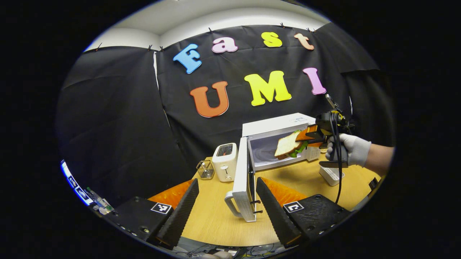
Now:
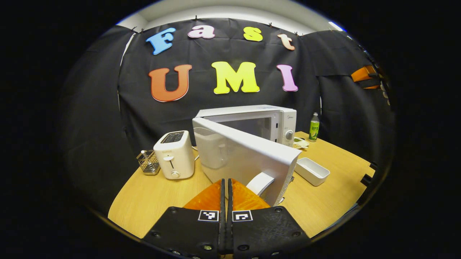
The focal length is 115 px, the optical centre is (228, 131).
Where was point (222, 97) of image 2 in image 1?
[259, 108]
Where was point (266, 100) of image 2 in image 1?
[299, 106]
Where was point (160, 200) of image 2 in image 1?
[216, 197]
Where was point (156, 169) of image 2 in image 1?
[211, 174]
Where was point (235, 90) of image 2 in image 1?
[270, 100]
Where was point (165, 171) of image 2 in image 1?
[220, 176]
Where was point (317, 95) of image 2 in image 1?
[345, 94]
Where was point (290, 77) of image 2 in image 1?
[317, 79]
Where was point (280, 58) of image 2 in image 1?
[304, 61]
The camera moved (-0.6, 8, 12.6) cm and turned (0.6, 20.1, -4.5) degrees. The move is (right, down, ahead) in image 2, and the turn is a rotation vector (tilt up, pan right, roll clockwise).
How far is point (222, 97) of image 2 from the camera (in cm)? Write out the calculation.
Same point in image 1: (259, 108)
Lens distortion: too large to triangulate
Estimated depth ≈ 76.7 cm
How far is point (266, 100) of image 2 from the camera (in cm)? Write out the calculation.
Same point in image 1: (299, 106)
Lens distortion: too large to triangulate
Estimated depth ≈ 83.2 cm
